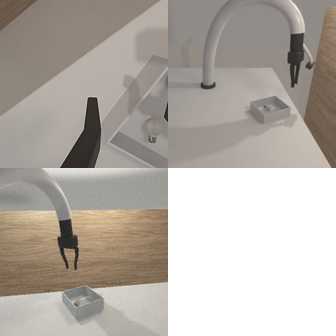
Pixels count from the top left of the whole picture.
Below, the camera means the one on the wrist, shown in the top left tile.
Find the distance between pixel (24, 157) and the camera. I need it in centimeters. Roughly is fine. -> Looks like 27 centimeters.
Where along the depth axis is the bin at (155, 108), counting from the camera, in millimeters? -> Close to 249 millimeters.
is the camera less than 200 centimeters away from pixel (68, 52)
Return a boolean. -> true
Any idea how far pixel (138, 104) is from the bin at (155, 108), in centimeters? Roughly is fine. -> approx 7 centimeters
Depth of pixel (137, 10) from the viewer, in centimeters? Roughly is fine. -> Looks like 107 centimeters.
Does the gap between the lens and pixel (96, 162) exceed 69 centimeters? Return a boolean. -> false
